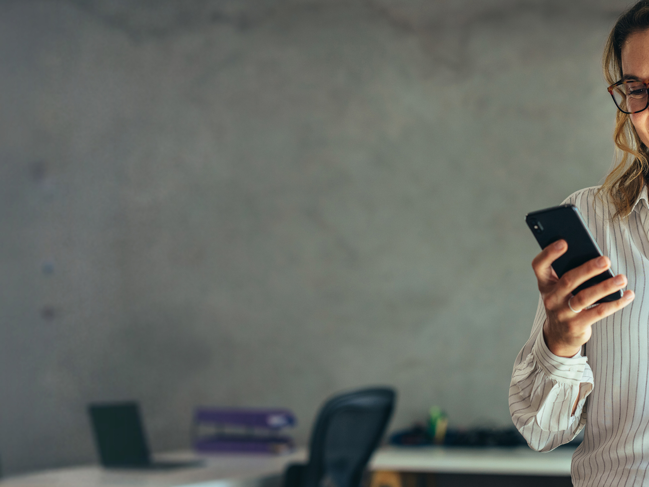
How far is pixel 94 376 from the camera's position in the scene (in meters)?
5.06

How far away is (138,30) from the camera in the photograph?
5.10 meters

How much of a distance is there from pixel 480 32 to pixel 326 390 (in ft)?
6.36

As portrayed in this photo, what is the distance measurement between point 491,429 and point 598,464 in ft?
10.3

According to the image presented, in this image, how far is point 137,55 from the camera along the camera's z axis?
16.7 feet

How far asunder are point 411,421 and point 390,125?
58.0 inches

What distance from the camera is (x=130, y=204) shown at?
16.6 ft

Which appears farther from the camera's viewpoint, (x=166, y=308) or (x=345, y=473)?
(x=166, y=308)

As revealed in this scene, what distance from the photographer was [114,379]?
5.01 meters

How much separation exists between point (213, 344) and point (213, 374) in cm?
15

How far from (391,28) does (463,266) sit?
126 centimetres

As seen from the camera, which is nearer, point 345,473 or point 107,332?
point 345,473

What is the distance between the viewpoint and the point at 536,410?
45.2 inches

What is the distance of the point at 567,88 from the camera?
4.38 metres

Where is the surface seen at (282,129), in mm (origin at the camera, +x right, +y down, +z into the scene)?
(-210, -584, 4854)

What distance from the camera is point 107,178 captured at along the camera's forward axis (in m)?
5.11

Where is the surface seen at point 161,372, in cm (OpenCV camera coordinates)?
(-82, 66, 494)

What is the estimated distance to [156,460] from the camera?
4.01 metres

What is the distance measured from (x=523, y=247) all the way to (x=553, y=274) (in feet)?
11.1

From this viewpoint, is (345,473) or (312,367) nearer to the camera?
(345,473)

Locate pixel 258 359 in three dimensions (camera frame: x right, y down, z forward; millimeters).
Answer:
(-328, 589, 4799)

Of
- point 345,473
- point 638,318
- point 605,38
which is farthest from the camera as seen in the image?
point 605,38

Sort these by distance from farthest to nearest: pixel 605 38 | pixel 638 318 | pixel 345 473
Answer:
1. pixel 605 38
2. pixel 345 473
3. pixel 638 318
